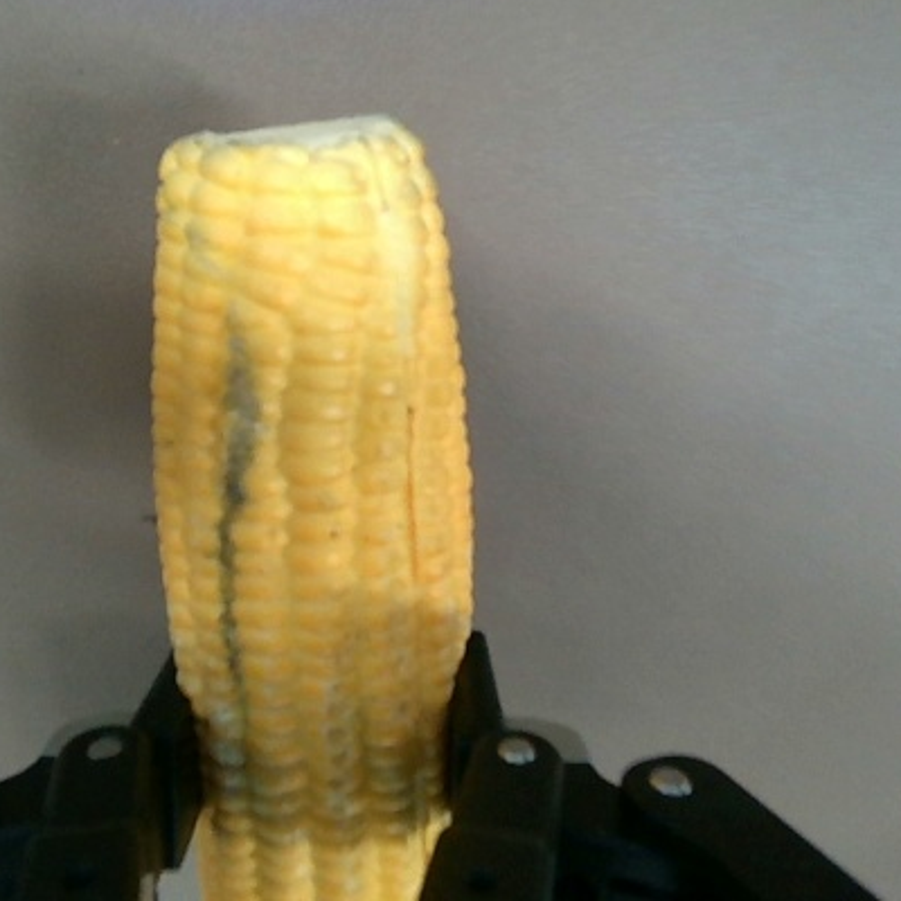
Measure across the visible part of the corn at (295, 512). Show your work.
Real size ≈ 4.6 cm
Endpoints: (159, 518), (470, 505)
Size in pixels = √((470 − 159)² + (518 − 505)²) = 311 px
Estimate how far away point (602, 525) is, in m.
0.191
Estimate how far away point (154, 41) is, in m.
0.142
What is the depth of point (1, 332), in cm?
15.1
